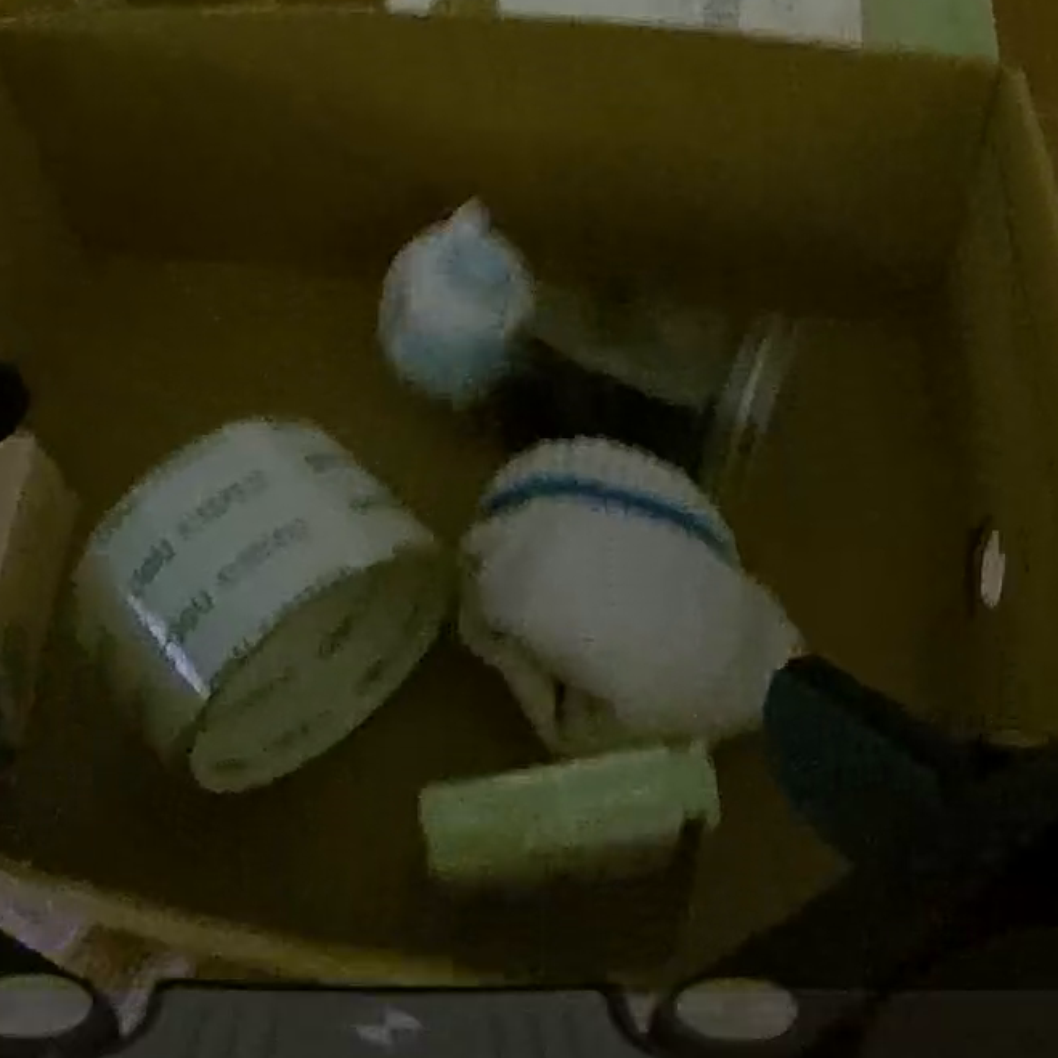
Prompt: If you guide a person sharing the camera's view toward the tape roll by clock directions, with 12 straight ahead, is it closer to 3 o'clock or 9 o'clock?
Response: 9 o'clock.

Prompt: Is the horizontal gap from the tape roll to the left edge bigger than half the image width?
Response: No.

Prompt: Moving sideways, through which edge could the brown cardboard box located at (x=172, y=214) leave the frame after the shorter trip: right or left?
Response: Left.

